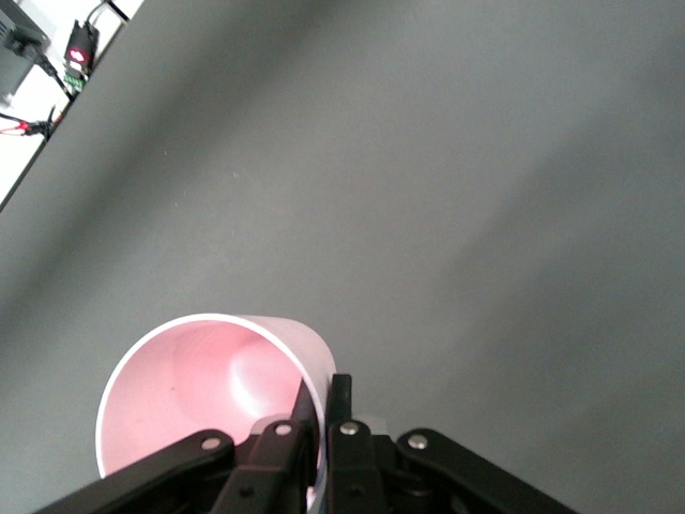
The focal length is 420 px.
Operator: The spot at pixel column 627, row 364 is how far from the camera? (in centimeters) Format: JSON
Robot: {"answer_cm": 56.9}
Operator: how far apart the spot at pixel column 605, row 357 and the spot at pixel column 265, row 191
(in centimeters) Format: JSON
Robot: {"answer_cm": 52.7}
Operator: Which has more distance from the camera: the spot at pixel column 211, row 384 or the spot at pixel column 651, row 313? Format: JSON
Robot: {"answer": "spot at pixel column 651, row 313"}
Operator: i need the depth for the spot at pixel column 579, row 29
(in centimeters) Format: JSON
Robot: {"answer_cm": 49.0}
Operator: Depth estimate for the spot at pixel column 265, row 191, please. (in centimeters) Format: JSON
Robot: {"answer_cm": 58.1}
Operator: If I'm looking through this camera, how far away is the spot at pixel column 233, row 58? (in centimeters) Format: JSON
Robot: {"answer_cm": 54.8}
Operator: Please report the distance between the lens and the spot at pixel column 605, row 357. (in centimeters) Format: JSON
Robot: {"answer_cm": 57.1}
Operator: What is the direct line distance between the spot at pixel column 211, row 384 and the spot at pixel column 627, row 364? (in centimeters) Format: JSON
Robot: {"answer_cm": 60.2}
